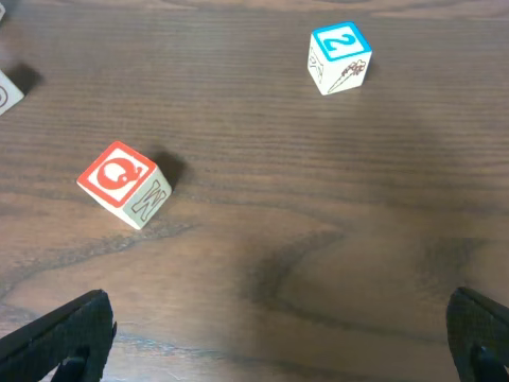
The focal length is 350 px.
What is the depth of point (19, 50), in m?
0.25
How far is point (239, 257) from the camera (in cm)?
18.5
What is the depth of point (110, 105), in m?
0.23
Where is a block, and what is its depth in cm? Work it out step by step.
Location: (339, 51)
Edge pixels: (307, 66), (371, 48)
Size in pixels = sqrt((371 - 307)^2 + (66 - 48)^2) = 66 px
Physical size ≈ 4.3 cm
Distance = focal length * physical size / size in pixels = 350 * 4.3 / 66 = 22.8 cm
